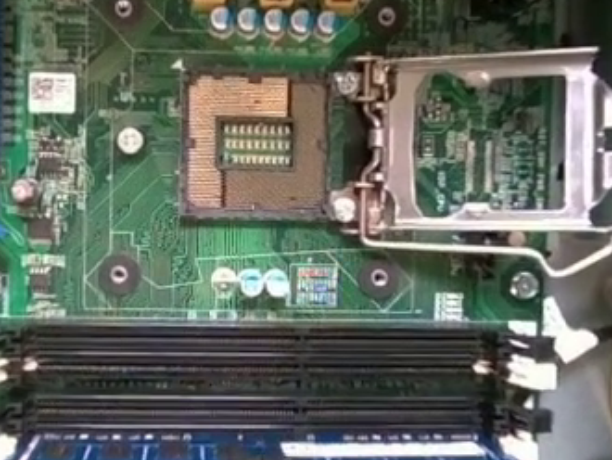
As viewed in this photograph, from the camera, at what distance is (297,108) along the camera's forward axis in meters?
0.21

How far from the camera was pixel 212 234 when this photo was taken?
208 millimetres

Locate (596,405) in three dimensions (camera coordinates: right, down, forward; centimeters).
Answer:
(9.0, 5.5, 23.9)

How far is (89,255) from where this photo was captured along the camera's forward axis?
20.2 cm

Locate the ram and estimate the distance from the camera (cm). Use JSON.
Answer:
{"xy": [195, 453], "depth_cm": 19.0}

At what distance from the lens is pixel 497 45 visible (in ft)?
0.72

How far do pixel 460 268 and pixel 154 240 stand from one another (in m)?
0.09

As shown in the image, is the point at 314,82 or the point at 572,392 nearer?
the point at 314,82

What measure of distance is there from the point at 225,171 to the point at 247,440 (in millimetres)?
75

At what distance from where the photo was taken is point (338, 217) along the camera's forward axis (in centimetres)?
21.2

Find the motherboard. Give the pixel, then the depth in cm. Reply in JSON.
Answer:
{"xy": [156, 173], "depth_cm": 20.5}

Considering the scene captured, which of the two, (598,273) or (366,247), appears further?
(598,273)

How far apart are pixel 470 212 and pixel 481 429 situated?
63 mm

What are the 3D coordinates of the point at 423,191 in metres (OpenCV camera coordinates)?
(0.033, -0.011, 0.218)

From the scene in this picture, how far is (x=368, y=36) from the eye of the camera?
21.4 cm

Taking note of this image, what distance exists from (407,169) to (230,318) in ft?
0.21

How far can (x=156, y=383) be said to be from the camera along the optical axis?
0.20 meters

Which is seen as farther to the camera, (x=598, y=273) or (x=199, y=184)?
(x=598, y=273)

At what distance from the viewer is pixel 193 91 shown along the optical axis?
0.672 feet
